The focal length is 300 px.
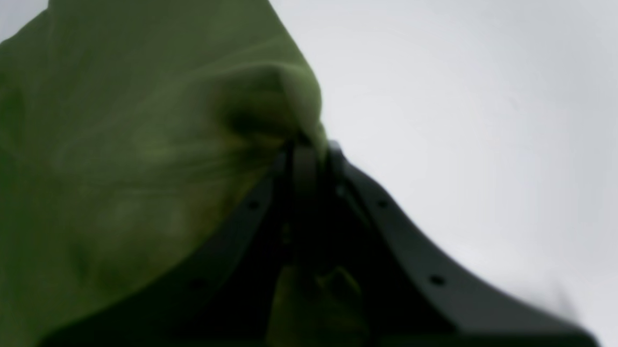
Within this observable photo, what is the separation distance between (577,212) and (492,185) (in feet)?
0.101

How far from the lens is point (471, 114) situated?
0.125 m

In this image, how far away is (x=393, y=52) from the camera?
140 mm

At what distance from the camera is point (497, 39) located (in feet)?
0.423

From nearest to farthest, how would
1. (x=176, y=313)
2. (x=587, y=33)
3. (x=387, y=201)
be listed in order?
(x=176, y=313)
(x=387, y=201)
(x=587, y=33)

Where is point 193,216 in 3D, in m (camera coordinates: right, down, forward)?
(-0.052, 0.019, 0.134)

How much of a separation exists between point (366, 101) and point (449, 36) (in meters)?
0.049

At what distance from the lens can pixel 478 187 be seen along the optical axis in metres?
0.118

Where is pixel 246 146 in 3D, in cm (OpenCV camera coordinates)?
(-2.8, -1.2, 13.4)

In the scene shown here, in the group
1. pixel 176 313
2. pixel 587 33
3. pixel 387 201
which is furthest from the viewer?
pixel 587 33

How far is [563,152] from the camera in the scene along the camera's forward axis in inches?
4.45

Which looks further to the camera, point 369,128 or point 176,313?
point 369,128

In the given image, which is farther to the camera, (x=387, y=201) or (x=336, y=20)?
(x=336, y=20)

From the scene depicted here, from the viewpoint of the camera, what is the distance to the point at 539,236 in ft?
0.357

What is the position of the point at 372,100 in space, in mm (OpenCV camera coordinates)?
(30, -34, 137)

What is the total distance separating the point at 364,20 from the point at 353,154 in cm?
7.0

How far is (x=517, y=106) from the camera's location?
0.397ft

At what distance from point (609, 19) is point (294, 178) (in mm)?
150

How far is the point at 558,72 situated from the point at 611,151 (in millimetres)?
38

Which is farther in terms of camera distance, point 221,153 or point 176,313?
point 221,153

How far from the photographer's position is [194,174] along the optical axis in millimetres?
136

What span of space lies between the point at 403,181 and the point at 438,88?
4.6 centimetres

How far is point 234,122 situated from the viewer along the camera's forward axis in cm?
13.5
